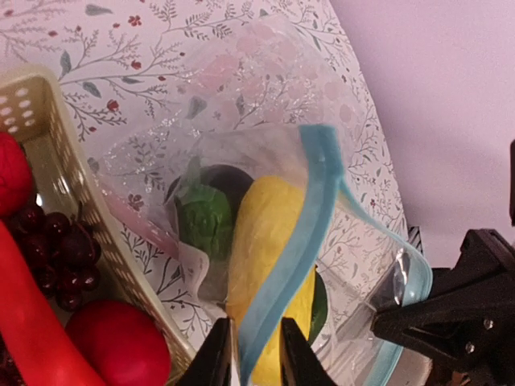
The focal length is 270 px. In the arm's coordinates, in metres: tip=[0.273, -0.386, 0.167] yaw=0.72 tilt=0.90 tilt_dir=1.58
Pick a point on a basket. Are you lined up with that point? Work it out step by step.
Basket: at (35, 116)
Going straight down, the gripper lands at: (137, 276)
Error right in the image ≈ -0.101 m
Error up in the image ≈ 0.117 m
Image right, in the arm's axes = (cos(yaw), sin(yaw)) = (cos(0.72), sin(0.72)) = (0.752, 0.659)
Image up, in the arm's axes = (-sin(yaw), cos(yaw)) = (-0.659, 0.752)
Move = error right · image right + error up · image up = -0.101 · (0.752, 0.659) + 0.117 · (-0.659, 0.752) = (-0.153, 0.021) m
New position = tip + move = (0.273, -0.386) + (-0.153, 0.021) = (0.120, -0.365) m
Distance to move = √((-0.153)² + 0.021²) = 0.154 m
Lined up (within 0.02 m)? 0.154 ≥ 0.02, so no
